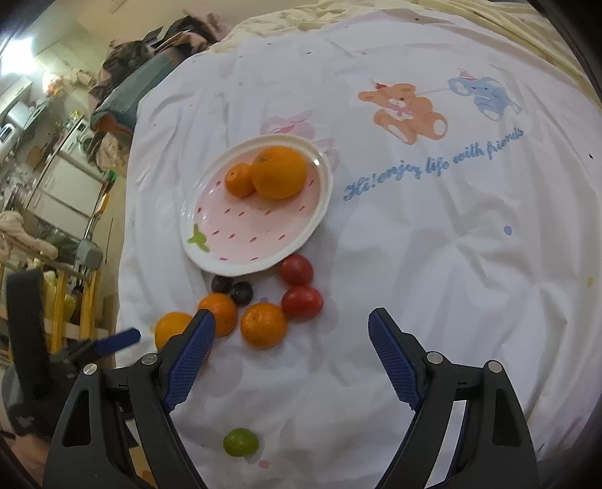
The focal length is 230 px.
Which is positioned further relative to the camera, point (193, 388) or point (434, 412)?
point (193, 388)

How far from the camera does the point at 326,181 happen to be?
234 mm

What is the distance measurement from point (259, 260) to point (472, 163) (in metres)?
0.260

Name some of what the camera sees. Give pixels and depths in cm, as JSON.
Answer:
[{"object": "white printed cloth", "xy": [433, 233], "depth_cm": 18.5}, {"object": "small mandarin", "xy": [239, 179], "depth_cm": 27.0}, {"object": "bigger orange", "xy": [279, 172], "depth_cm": 23.2}, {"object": "pink strawberry-print plate", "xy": [199, 211], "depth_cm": 29.6}, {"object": "green grape", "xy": [241, 442], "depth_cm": 14.9}]

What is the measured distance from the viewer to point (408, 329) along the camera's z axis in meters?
0.160

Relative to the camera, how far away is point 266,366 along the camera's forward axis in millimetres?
197

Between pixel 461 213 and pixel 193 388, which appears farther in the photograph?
pixel 193 388

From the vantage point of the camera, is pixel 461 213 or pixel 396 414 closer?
pixel 396 414

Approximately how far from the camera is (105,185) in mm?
1897

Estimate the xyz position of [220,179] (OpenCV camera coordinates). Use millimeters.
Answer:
(-101, -102, 310)

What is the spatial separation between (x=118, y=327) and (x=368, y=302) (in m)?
0.351

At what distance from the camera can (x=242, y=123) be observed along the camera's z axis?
339mm

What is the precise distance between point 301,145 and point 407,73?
0.238 metres

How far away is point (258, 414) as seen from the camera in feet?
0.575

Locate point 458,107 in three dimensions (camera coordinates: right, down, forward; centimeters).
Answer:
(22.6, -19.4, 20.8)

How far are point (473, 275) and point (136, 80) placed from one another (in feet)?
2.552

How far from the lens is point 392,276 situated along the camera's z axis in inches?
7.06

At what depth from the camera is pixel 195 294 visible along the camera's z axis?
255 millimetres
